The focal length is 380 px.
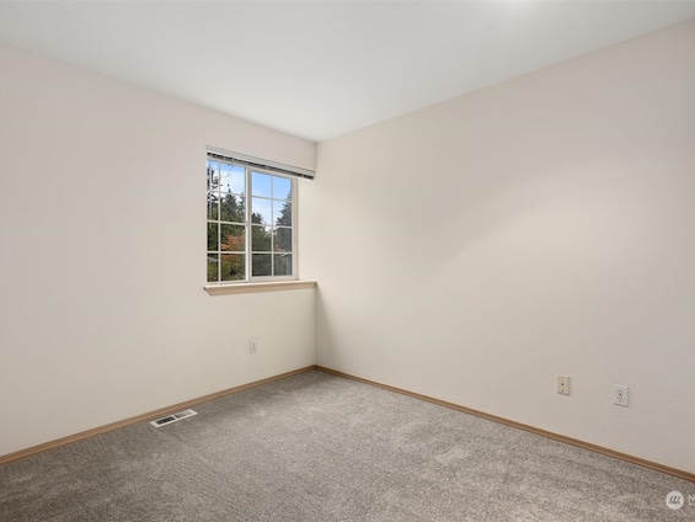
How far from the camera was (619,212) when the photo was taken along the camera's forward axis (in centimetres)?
209

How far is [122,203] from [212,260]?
2.76 feet

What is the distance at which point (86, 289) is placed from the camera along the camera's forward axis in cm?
252

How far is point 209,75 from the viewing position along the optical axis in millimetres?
2565

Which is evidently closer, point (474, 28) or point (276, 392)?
point (474, 28)

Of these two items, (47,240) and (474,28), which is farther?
(47,240)

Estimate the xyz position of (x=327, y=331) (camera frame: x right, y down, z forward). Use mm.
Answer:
(-194, 722, 3844)

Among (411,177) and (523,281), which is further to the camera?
(411,177)

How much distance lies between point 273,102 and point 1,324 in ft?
7.37

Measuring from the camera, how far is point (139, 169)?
2.76m

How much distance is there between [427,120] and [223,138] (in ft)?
5.61

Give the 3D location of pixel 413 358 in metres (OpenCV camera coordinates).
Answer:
(0.56, 0.82, 3.12)

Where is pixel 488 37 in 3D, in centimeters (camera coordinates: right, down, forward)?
(80, -125, 207)

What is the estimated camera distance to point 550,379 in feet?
7.73

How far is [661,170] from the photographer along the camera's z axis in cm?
195

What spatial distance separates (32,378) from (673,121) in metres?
3.88

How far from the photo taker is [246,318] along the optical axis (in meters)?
3.37

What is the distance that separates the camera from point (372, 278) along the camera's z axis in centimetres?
344

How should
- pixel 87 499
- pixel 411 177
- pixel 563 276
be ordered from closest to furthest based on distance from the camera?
1. pixel 87 499
2. pixel 563 276
3. pixel 411 177

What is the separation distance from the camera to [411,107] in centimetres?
303

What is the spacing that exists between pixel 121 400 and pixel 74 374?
0.35 meters

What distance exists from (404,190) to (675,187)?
5.87 ft

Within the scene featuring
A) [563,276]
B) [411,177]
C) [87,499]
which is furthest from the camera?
[411,177]
